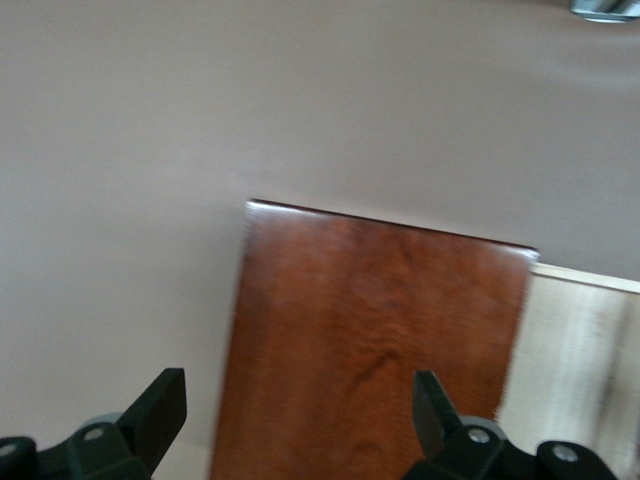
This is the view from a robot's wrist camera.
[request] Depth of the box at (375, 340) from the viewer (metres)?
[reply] 0.349 m
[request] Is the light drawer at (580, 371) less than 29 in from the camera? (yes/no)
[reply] yes
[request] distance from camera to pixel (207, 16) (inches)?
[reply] 23.4 in
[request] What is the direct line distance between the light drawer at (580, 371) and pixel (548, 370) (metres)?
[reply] 0.031 m
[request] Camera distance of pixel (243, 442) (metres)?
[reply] 0.379 m
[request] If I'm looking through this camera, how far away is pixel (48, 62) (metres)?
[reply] 0.655 m
